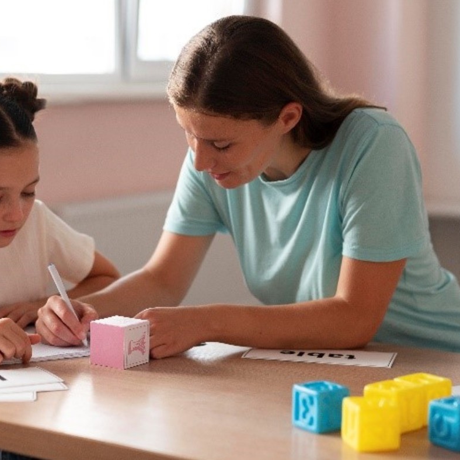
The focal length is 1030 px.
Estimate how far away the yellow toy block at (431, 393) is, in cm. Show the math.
Endpoints: (394, 378), (425, 424)
Real span ≈ 6.9 cm
Span in the image = √((425 - 394)² + (424 - 378)²) = 55 px
Depth = focal length · real span / span in the image = 1030 · 6.9 / 55 = 129.2 cm
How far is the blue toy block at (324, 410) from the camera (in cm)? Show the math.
Endpoints: (291, 394), (350, 394)
Real span ≈ 7.0 cm
Span in the image = 350 - 291 = 59 px
Depth = focal length · real span / span in the image = 1030 · 7.0 / 59 = 122.2 cm
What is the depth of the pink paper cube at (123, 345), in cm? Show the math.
Endpoints: (89, 342), (150, 342)
Real span ≈ 9.1 cm
Span in the image = 150 - 89 = 61 px
Depth = focal length · real span / span in the image = 1030 · 9.1 / 61 = 153.7 cm
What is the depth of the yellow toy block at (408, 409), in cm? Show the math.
Endpoints: (378, 381), (424, 427)
Real span ≈ 7.7 cm
Span in the image = √((424 - 378)² + (427 - 381)²) = 65 px
Depth = focal length · real span / span in the image = 1030 · 7.7 / 65 = 122.0 cm
